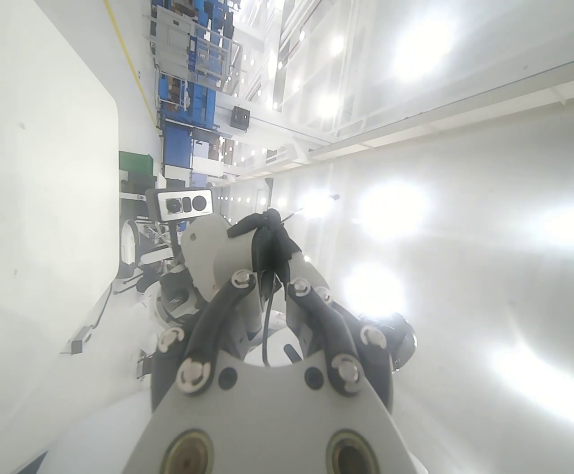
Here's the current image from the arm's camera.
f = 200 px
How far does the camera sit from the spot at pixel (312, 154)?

13 feet, roughly.

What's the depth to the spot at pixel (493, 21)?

Looks like 6 feet.

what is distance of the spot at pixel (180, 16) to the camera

12 feet or so.

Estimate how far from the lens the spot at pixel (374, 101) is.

The depth is 9 feet.

